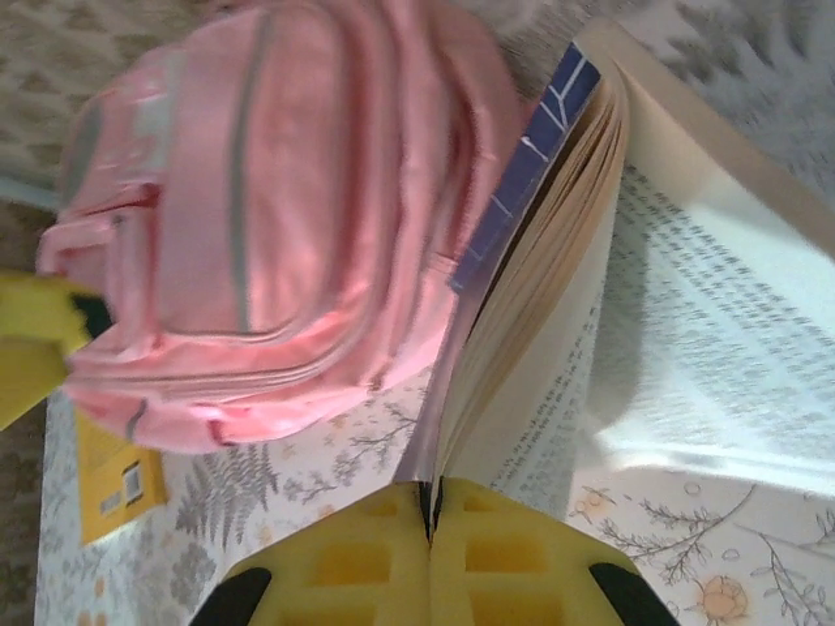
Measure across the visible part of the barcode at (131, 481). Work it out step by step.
Real size: about 3.6 cm
Endpoints: (130, 466), (134, 501)
Apparent size = sqrt((134 - 130)^2 + (501 - 466)^2) = 35 px
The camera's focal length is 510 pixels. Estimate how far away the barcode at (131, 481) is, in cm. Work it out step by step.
Distance = focal length * real size / apparent size = 510 * 3.6 / 35 = 52.5 cm
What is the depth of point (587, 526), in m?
0.27
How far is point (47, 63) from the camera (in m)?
0.64
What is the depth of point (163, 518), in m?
0.50
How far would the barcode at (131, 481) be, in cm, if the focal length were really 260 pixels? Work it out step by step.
Distance = focal length * real size / apparent size = 260 * 3.6 / 35 = 26.7 cm
